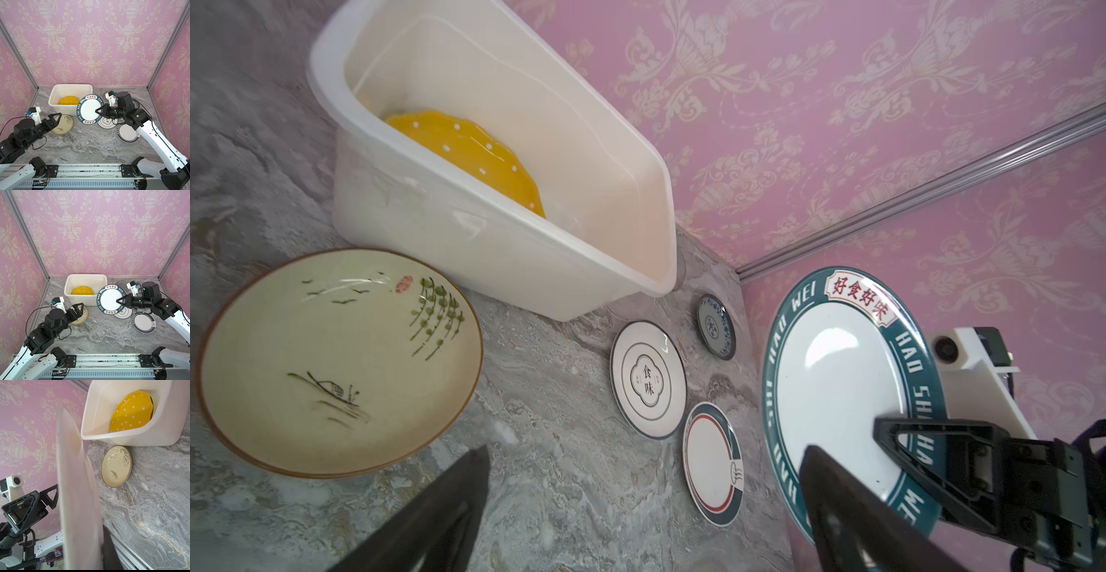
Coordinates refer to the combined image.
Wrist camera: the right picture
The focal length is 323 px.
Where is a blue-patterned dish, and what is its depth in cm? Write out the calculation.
Location: (715, 326)
Endpoints: (707, 294), (724, 359)
Apparent size = sqrt((724 - 707)^2 + (359 - 294)^2) = 67 px
Physical size ≈ 15.0 cm
Depth = focal length * physical size / apparent size = 323 * 15.0 / 67 = 72.3 cm
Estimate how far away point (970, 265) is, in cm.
67.4
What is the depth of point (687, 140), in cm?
65.7
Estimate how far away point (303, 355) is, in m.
0.260
